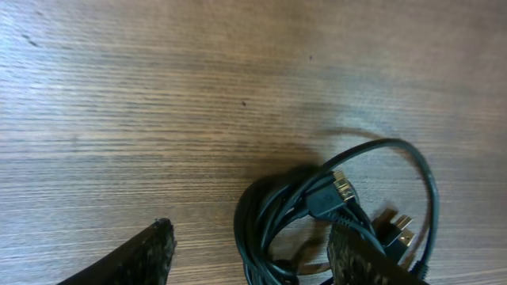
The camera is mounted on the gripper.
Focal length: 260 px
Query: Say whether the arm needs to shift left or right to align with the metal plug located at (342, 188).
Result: Right.
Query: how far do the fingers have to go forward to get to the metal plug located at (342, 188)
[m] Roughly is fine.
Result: About 0.05 meters.
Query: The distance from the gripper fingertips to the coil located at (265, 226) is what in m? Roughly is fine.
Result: About 0.06 meters.
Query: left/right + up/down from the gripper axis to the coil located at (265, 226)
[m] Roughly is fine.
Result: 0.01 meters to the right, 0.04 meters down.
